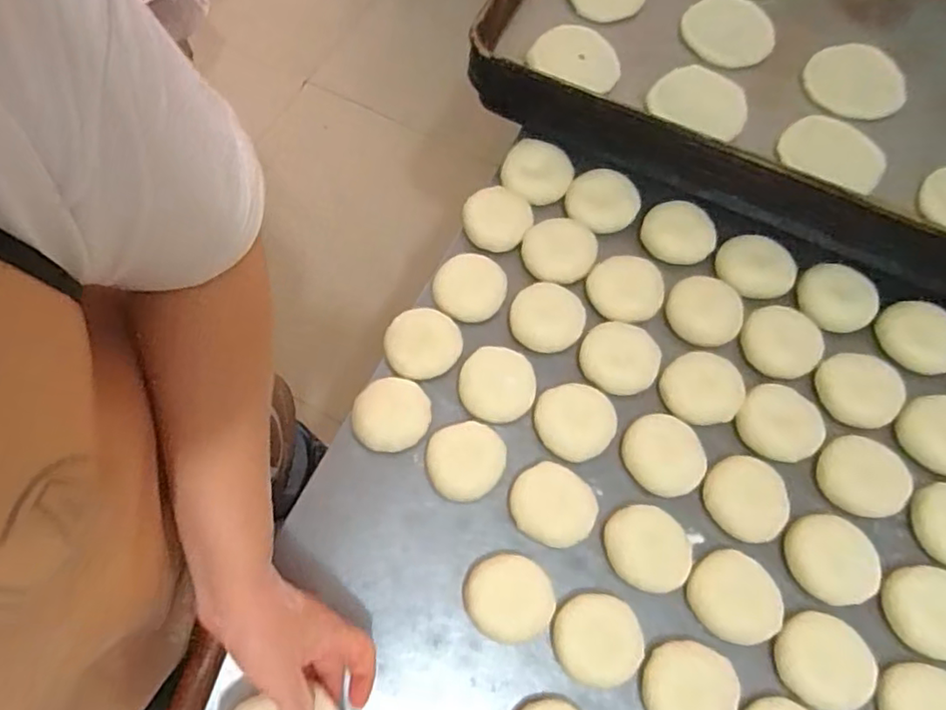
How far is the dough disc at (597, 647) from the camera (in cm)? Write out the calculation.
Edges: (597, 592), (597, 688)
Actual size ≈ 7.5 cm
Apparent size = 688 − 592 = 96 px
Focal length ≈ 630 px
Depth = focal length × actual size / apparent size = 630 × 7.5 / 96 = 49.2 cm
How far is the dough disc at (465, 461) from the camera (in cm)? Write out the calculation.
Edges: (424, 461), (506, 461)
Actual size ≈ 7.1 cm
Apparent size = 506 − 424 = 82 px
Depth = focal length × actual size / apparent size = 630 × 7.1 / 82 = 54.5 cm
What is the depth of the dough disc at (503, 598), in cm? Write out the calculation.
Edges: (462, 599), (556, 599)
Actual size ≈ 7.5 cm
Apparent size = 556 − 462 = 94 px
Depth = focal length × actual size / apparent size = 630 × 7.5 / 94 = 50.3 cm
